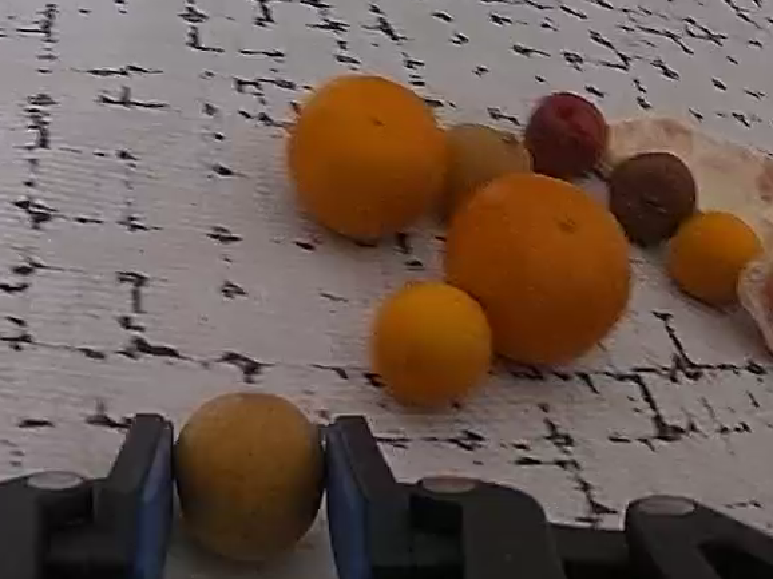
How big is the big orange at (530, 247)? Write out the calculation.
Physical size: about 4.2 cm
Edge pixels: (487, 183), (595, 344)
Size in the image = sqrt((595 - 487)^2 + (344 - 183)^2) = 194 px
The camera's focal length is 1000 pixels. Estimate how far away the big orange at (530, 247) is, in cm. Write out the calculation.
Distance from the camera = focal length * physical size / size in the image = 1000 * 4.2 / 194 = 21.6 cm
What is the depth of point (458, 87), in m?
0.30
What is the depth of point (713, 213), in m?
0.25
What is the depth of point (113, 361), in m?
0.19
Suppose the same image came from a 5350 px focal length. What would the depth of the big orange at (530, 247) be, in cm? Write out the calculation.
Distance from the camera = focal length * physical size / size in the image = 5350 * 4.2 / 194 = 115.8 cm
